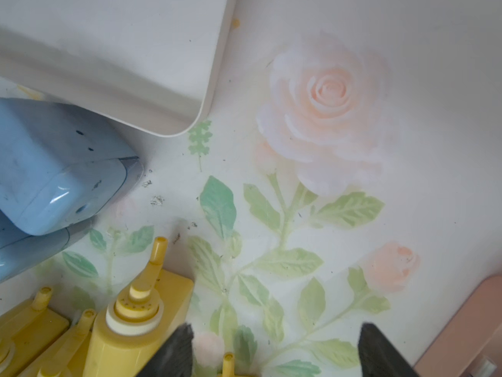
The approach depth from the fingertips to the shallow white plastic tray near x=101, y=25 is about 0.167 meters.
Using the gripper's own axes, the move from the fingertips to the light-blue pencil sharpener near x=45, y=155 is 0.141 meters to the left, 0.034 meters up and 0.084 meters forward.
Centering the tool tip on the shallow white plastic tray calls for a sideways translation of 0.137 meters to the left.
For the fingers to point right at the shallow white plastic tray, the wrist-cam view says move up.
